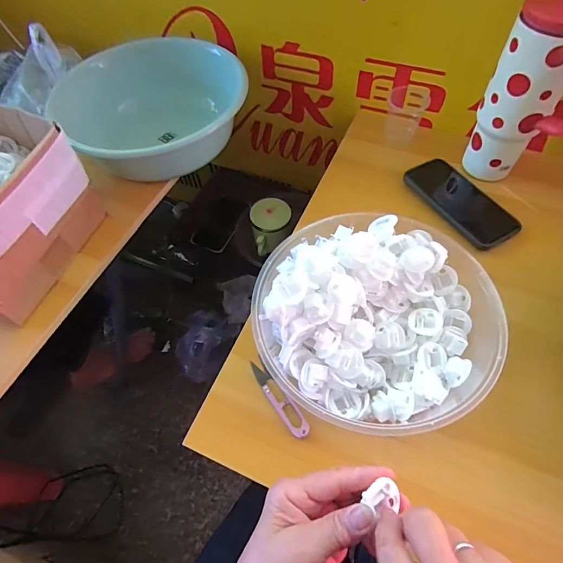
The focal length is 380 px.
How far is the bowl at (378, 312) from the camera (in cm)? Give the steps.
Edges: (252, 326), (508, 326)
Actual size: about 26.8 cm
Size in pixels = 508 - 252 = 256 px
Distance = focal length * actual size / size in pixels = 380 * 26.8 / 256 = 39.8 cm
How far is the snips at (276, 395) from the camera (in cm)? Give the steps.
Edges: (252, 361), (304, 438)
Actual size: about 10.2 cm
Size in pixels = sqrt((304 - 252)^2 + (438 - 361)^2) = 93 px
Distance = focal length * actual size / size in pixels = 380 * 10.2 / 93 = 41.7 cm
